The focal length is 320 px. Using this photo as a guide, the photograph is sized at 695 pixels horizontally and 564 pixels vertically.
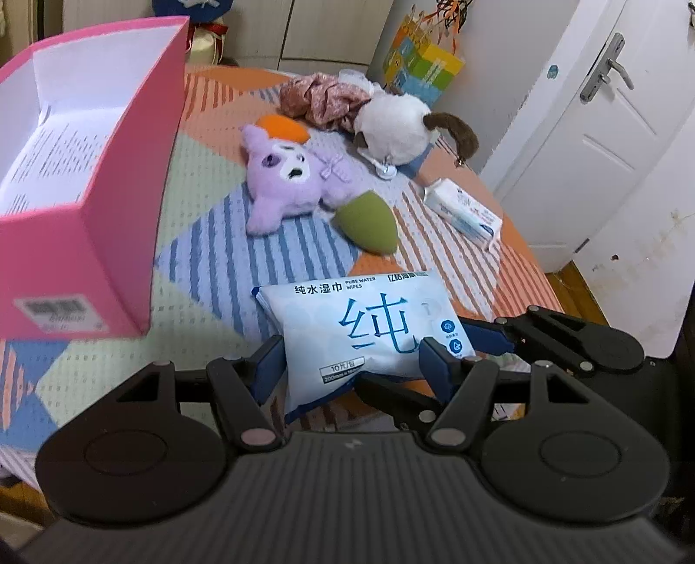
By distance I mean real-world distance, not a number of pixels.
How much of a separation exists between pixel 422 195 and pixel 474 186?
0.105 m

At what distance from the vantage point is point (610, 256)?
1.160 m

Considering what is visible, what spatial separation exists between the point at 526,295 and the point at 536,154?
597 mm

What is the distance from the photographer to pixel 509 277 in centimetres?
29.1

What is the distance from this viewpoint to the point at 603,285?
1.203 m

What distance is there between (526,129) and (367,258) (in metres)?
0.618

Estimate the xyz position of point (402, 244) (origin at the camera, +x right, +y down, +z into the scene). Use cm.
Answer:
(4.3, -1.9, 27.2)

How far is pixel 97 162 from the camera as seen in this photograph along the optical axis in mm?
89

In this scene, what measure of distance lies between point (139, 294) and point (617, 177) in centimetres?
137.0

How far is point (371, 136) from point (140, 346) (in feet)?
0.856

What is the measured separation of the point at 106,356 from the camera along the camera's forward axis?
14.4 centimetres

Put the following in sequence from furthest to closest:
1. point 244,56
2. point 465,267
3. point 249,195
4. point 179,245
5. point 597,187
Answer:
point 597,187, point 244,56, point 465,267, point 249,195, point 179,245

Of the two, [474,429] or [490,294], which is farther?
[490,294]

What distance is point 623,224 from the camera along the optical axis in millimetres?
1078

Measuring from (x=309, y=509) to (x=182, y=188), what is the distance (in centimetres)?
26.0

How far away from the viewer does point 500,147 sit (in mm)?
652

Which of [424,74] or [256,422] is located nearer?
[256,422]

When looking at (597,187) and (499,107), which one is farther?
(597,187)

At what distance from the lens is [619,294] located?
3.689 feet

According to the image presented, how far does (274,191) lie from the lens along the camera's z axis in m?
0.223

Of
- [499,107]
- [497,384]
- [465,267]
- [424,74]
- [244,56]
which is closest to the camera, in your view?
[497,384]

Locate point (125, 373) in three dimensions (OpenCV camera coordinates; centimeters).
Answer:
(-12.7, 6.0, 14.3)

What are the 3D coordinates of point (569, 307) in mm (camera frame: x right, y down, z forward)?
(1071, 198, 1317)
